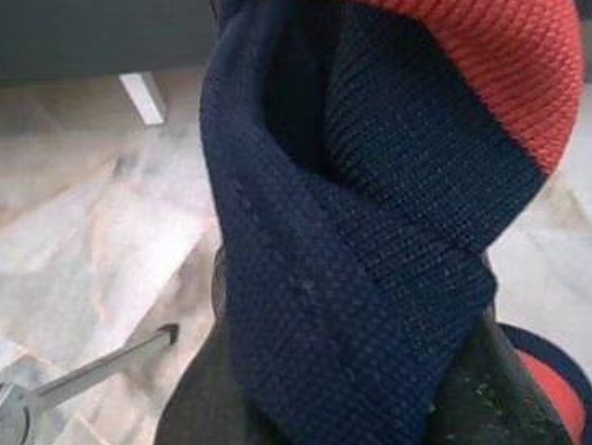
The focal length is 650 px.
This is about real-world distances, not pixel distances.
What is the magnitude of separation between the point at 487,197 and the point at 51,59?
36.95 inches

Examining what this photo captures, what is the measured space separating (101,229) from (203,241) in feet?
0.574

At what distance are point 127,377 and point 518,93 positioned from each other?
877mm

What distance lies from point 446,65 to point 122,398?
869 mm

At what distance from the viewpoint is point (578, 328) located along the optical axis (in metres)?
0.816

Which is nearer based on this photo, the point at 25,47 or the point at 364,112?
the point at 364,112

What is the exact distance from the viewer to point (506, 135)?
0.206 ft

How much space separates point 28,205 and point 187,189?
28.0 cm

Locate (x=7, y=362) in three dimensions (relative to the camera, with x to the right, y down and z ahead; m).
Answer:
(-0.414, 0.202, 0.921)

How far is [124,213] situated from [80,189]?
104 mm

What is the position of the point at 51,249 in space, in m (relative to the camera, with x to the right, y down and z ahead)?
(-0.387, 0.043, 1.020)

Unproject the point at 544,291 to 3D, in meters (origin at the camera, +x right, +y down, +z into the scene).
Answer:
(0.322, 0.090, 0.846)

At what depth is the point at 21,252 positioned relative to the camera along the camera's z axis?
3.372 feet

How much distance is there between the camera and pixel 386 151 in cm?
6.3

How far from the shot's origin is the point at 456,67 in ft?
0.202

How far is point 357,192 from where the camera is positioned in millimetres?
64

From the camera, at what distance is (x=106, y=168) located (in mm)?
1089

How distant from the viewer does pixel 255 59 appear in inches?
2.76

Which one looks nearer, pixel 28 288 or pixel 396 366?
pixel 396 366

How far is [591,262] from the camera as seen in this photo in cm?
86.4
